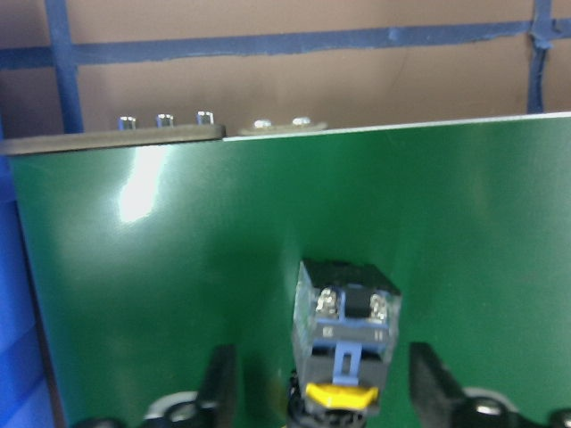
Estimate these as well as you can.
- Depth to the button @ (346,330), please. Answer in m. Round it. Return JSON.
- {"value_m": 0.14}
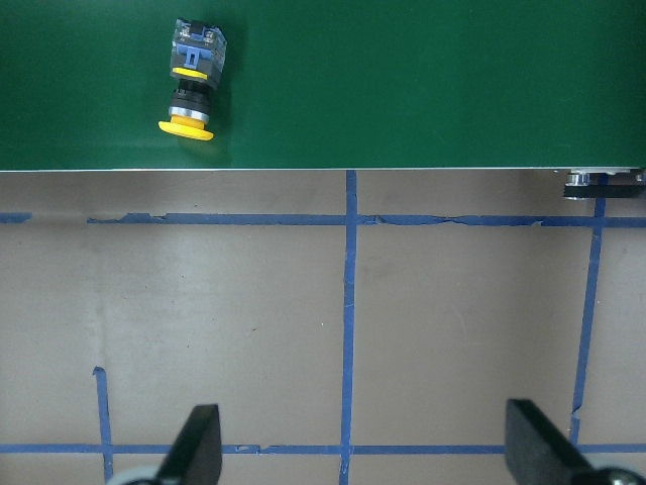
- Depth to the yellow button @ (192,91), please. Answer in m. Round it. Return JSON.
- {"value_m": 0.34}
